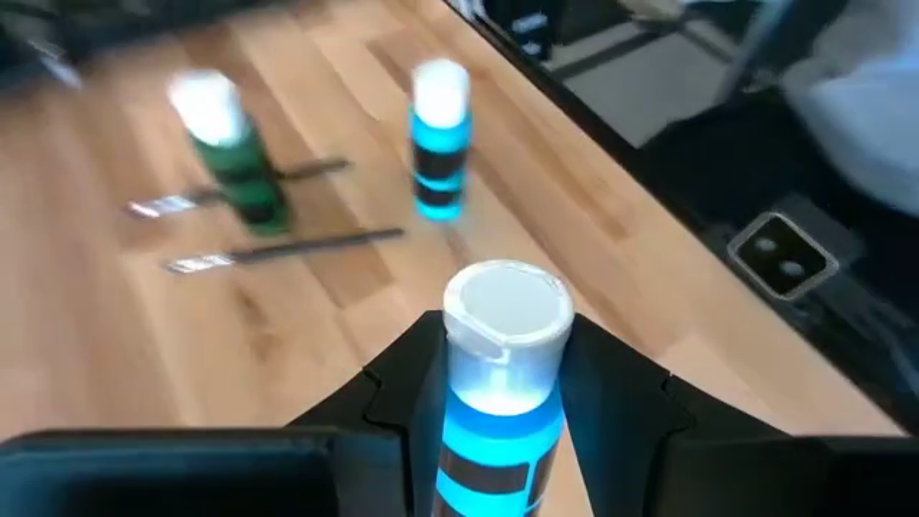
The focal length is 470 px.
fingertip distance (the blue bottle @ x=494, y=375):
17 millimeters
